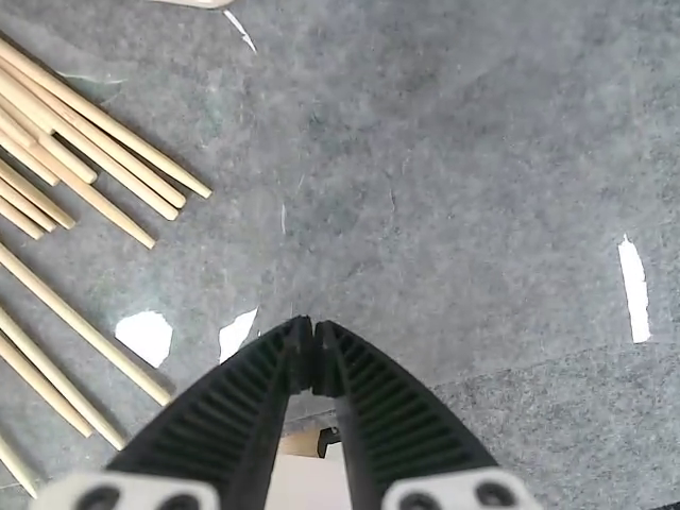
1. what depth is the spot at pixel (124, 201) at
About 20.9cm
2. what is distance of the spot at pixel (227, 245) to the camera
About 21.4cm
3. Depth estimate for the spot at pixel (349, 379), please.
About 10.6cm
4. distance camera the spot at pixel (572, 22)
About 19.4cm
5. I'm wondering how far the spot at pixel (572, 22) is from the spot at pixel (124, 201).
About 20.1cm
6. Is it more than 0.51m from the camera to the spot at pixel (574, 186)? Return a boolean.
False
